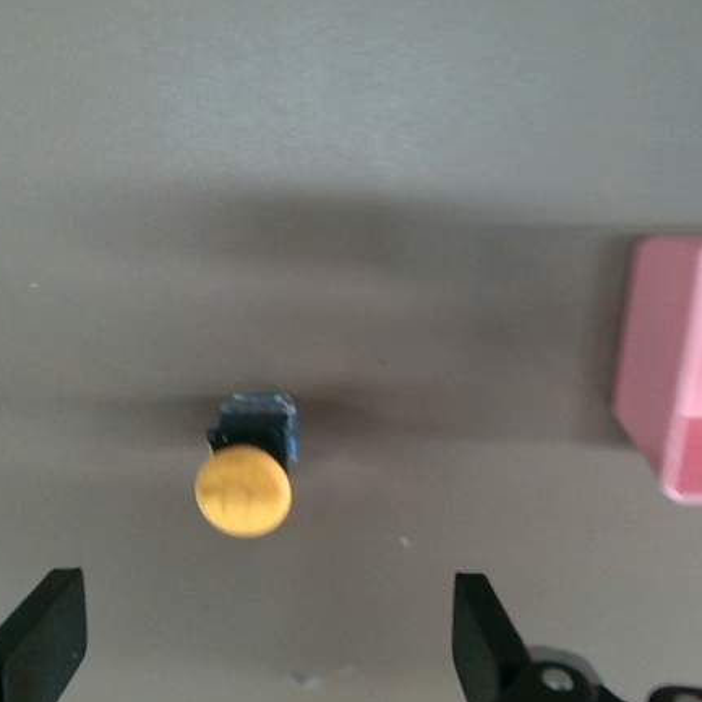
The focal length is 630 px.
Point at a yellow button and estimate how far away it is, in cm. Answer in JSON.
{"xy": [242, 487], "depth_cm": 25.3}
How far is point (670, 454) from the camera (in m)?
0.259
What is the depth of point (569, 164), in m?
0.287
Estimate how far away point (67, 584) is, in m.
0.139
